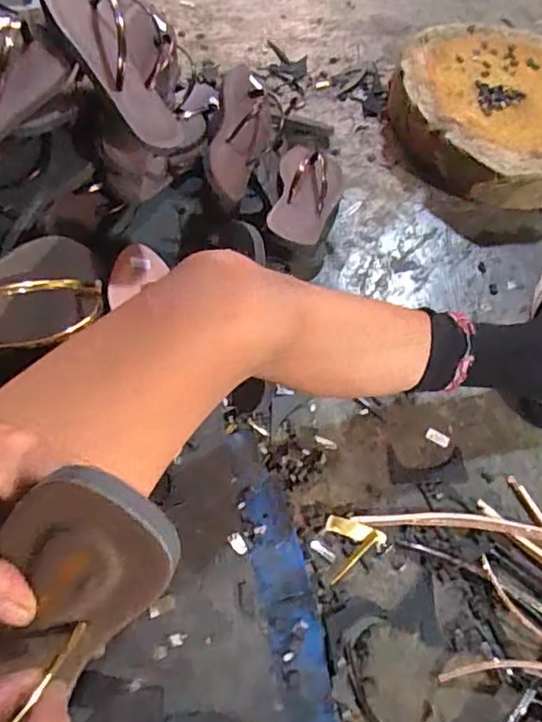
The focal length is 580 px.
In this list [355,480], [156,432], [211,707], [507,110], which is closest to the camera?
[156,432]

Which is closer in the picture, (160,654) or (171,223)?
(160,654)

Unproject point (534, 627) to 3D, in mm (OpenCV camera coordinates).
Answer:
(238, 237, 532)

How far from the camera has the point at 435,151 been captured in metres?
0.755

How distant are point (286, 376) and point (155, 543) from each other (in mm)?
257

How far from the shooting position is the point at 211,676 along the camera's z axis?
0.510m

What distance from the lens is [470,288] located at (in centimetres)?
71.7

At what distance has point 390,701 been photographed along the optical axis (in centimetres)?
51.8

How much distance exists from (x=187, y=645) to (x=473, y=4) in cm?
117.4

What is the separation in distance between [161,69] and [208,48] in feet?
1.185

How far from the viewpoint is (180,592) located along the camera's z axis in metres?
0.531

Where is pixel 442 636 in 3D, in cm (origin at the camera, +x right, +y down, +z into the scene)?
(15.7, 24.7, 54.2)

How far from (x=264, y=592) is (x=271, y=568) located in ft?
0.070

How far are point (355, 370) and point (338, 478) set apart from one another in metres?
0.151

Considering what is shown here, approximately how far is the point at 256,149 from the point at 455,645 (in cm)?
57.2

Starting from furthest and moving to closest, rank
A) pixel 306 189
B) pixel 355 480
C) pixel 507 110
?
pixel 507 110
pixel 306 189
pixel 355 480

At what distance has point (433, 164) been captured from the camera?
769mm

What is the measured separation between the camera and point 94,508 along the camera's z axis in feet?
0.825

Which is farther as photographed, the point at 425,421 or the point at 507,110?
the point at 507,110

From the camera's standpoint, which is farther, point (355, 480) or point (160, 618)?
point (355, 480)

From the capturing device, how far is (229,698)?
50.5cm

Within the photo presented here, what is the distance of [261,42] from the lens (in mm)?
945

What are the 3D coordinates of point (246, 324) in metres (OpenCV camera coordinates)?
(-0.018, -0.029, 0.444)
